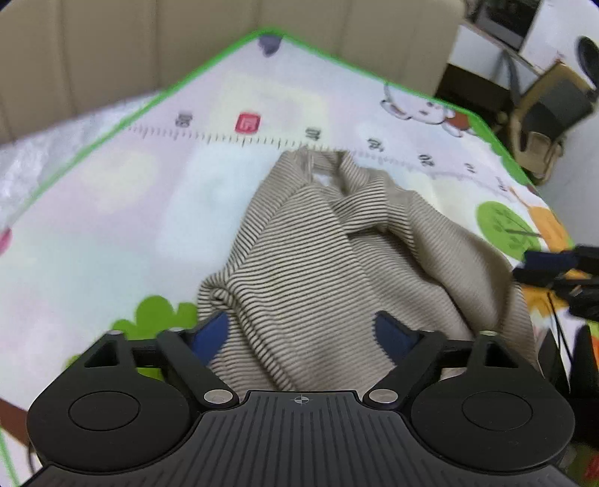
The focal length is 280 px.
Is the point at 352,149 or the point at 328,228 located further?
the point at 352,149

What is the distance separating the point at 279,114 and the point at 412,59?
1.408ft

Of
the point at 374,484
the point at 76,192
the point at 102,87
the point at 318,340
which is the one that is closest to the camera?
the point at 374,484

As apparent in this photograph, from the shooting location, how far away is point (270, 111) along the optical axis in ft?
1.352

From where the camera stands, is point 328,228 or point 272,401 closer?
point 272,401

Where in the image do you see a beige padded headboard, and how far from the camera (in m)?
(150, 57), 0.365 m

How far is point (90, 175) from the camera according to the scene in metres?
0.273

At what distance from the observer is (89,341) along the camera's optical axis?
0.183m

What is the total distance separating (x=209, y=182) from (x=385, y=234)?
0.206 meters

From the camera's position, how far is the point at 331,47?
0.478 meters

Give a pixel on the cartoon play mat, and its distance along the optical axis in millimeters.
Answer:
[112, 224], 249 millimeters

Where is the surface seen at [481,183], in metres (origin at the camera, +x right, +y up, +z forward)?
(0.333, 0.121, 0.428)

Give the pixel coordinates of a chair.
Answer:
(543, 112)

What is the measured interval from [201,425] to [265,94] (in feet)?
1.610

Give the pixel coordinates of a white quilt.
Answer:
[37,162]

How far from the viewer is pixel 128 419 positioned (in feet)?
0.151

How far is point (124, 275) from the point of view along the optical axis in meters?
0.227

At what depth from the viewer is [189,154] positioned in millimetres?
329

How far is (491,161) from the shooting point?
1.652 feet

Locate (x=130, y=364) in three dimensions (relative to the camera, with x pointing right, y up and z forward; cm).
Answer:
(-5.2, -3.5, 6.9)

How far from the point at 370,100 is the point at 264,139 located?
275 millimetres
